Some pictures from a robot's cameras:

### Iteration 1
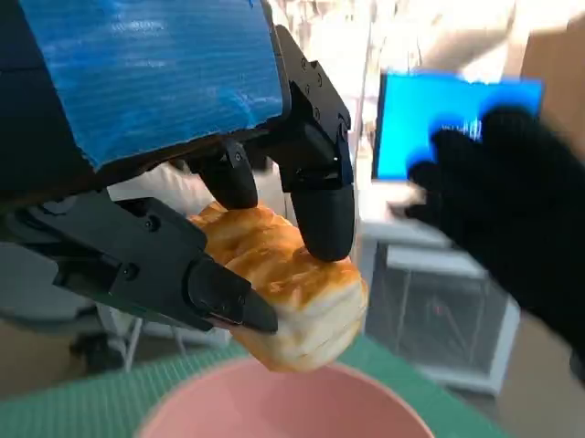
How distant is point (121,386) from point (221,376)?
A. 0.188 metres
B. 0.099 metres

A. 0.188 metres


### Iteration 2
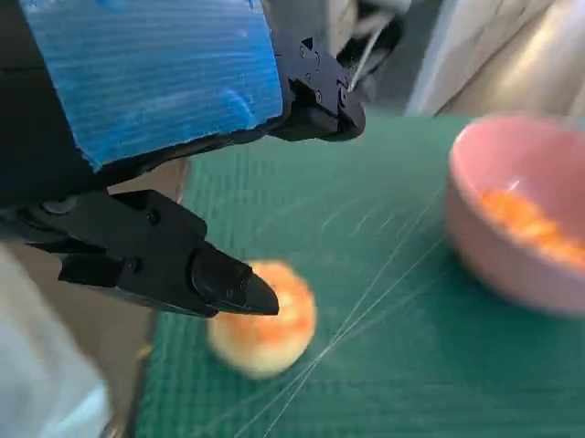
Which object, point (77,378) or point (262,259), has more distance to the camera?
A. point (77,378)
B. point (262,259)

B. point (262,259)

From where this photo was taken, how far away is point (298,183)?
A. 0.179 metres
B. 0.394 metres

B. 0.394 metres

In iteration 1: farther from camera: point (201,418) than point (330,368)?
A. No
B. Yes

A. No

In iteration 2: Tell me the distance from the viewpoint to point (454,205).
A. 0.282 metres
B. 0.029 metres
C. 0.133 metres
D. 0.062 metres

A. 0.282 metres

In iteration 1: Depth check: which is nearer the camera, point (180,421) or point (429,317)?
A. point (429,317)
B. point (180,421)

B. point (180,421)

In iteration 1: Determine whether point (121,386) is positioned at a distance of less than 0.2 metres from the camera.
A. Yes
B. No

B. No

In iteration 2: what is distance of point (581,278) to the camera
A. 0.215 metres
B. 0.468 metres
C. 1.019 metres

A. 0.215 metres

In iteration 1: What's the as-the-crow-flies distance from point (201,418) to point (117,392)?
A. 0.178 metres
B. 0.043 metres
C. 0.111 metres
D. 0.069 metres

A. 0.178 metres

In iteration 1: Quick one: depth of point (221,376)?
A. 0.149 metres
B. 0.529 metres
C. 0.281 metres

C. 0.281 metres

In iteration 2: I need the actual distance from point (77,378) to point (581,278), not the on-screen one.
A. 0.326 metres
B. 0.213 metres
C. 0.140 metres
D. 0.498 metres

A. 0.326 metres

